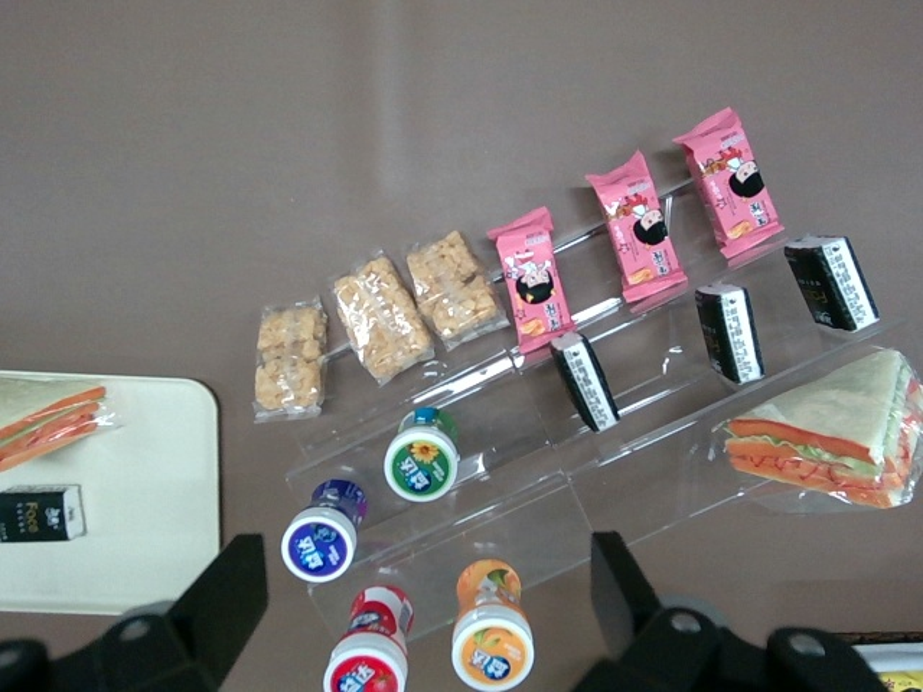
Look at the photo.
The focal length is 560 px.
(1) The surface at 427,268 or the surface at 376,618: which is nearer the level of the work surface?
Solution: the surface at 427,268
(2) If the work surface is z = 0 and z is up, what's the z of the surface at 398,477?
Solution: 166 mm
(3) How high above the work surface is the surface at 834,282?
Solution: 140 mm
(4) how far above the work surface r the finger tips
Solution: 421 mm
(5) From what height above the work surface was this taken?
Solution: 567 mm
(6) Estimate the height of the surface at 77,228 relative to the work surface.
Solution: 0 mm
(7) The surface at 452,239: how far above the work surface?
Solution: 24 mm
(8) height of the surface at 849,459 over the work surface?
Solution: 237 mm
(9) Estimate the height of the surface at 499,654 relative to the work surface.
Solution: 232 mm
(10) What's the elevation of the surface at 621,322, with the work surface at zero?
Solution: 0 mm
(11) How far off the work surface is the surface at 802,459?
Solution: 204 mm
